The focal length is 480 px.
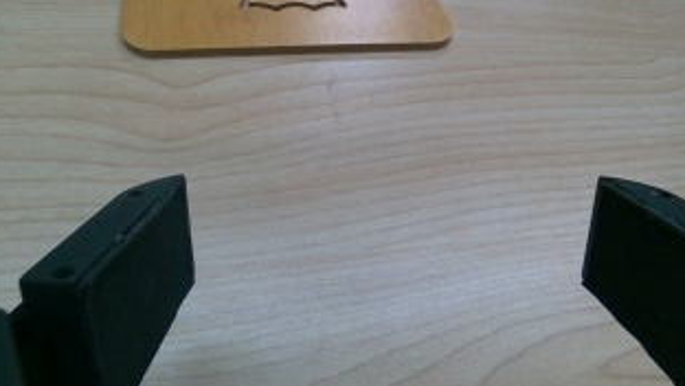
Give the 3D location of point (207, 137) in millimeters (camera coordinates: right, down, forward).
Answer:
(-47, -20, 167)

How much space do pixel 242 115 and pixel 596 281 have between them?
0.13 metres

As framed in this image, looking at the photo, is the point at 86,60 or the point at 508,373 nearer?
the point at 508,373

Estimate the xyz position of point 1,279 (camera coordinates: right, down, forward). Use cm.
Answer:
(-9.4, 2.4, 13.2)

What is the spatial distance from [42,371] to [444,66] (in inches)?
7.01

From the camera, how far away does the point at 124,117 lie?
0.545 ft

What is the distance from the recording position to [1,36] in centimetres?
18.0

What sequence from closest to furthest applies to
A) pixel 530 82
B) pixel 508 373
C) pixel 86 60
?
1. pixel 508 373
2. pixel 86 60
3. pixel 530 82

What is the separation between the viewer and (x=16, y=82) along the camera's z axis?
0.17 meters

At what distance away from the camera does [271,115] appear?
17.5 centimetres

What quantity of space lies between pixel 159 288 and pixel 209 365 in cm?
5.3

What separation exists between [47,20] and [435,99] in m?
0.16

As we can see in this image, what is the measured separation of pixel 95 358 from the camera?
0.07 m

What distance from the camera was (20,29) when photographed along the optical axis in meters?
0.18

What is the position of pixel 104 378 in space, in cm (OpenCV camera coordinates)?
(-3.3, 2.6, 6.7)

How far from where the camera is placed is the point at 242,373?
128mm

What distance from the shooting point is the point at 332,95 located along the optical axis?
0.604ft

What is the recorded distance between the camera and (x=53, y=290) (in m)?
0.06

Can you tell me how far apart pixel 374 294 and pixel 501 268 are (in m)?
0.04

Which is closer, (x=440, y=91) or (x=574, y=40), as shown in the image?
(x=440, y=91)

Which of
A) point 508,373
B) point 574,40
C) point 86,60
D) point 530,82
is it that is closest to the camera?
point 508,373

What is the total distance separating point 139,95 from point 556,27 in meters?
0.19

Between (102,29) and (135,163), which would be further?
(102,29)
